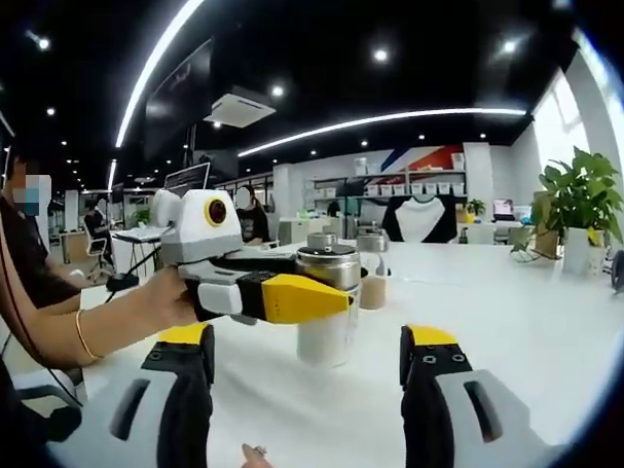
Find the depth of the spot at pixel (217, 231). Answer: 0.18 meters
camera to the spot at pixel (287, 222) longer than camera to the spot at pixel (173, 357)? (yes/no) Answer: Yes
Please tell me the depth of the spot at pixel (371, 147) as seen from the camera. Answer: 5.18 meters
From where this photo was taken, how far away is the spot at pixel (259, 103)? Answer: 2.72 meters
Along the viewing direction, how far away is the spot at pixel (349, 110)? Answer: 3.70 meters
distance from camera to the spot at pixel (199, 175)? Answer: 0.73 meters
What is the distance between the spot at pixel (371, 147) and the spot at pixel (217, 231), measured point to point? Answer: 5.72 meters
